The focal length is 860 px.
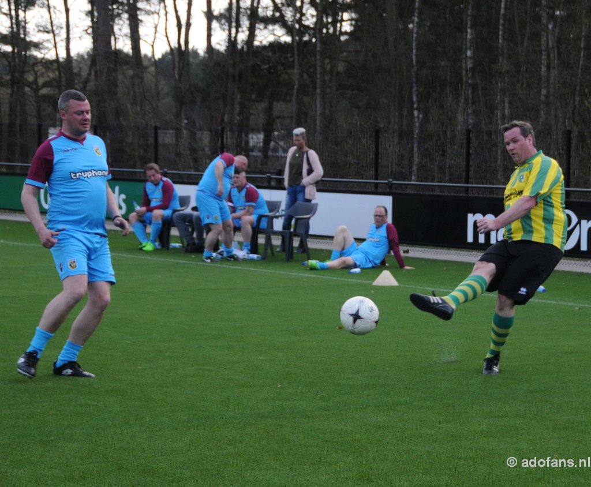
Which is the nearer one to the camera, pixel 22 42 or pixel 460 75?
pixel 460 75

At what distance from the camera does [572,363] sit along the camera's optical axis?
275 inches

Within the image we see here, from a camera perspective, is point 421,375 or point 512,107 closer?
point 421,375

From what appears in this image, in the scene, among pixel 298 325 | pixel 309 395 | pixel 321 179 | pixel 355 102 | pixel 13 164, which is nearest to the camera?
pixel 309 395

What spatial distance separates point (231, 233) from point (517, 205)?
9.02 metres

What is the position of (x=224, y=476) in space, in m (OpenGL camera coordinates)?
(-0.35, -1.15, -4.25)

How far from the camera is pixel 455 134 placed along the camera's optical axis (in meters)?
19.2

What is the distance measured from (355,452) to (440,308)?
1.51 m

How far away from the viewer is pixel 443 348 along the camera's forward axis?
24.9 feet

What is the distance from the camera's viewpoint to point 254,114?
38.0m

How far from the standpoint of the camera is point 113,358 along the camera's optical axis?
7.04m

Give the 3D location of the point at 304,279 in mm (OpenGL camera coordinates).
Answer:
(130, -523, -12492)

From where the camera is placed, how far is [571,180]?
53.1 feet

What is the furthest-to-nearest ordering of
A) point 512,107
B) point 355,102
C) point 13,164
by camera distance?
point 355,102 → point 512,107 → point 13,164

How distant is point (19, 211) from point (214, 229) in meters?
11.7

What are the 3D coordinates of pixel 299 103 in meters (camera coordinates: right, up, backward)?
(0.19, 6.01, -37.00)

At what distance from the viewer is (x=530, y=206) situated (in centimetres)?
615

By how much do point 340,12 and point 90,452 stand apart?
106 feet

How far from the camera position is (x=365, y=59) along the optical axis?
34594mm

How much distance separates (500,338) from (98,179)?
10.6 ft

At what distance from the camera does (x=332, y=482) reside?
165 inches

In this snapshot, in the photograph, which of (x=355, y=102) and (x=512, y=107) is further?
(x=355, y=102)

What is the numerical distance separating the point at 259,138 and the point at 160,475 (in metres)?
22.5
